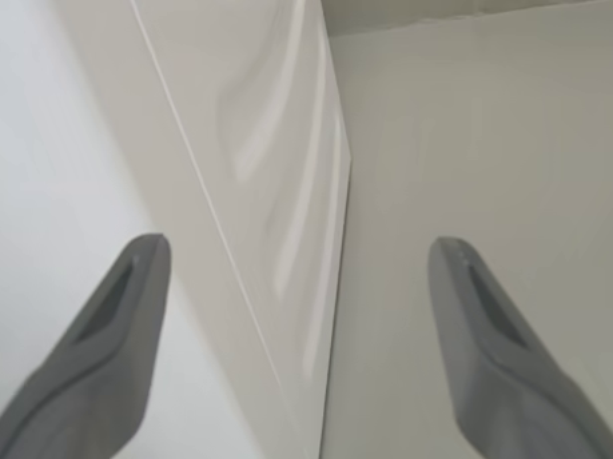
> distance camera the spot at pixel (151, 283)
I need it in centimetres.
9cm
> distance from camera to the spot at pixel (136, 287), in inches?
4in
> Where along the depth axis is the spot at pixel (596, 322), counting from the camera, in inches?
21in
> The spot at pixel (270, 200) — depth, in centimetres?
38cm
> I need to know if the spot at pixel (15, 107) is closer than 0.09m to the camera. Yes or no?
No
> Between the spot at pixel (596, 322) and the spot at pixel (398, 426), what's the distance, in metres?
0.18m
